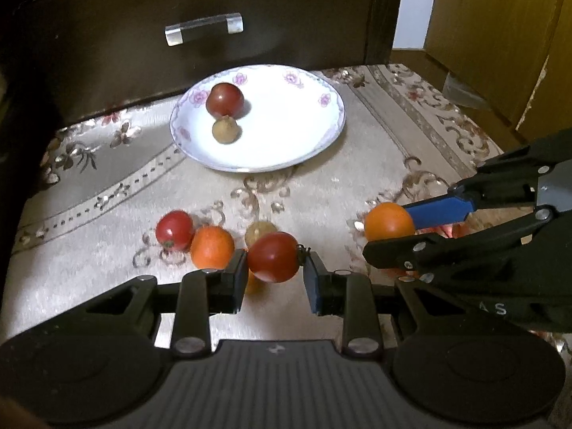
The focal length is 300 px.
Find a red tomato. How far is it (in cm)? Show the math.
Position in the image: (273, 257)
Opposite edges: (273, 231), (273, 283)
Apparent size = 283 − 231 = 52 px
Actual size ≈ 2.6 cm
Depth = focal length × actual size ÷ apparent size = 300 × 2.6 ÷ 52 = 15.0 cm
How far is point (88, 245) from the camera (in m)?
0.228
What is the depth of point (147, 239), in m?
0.235
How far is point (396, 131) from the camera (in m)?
0.311
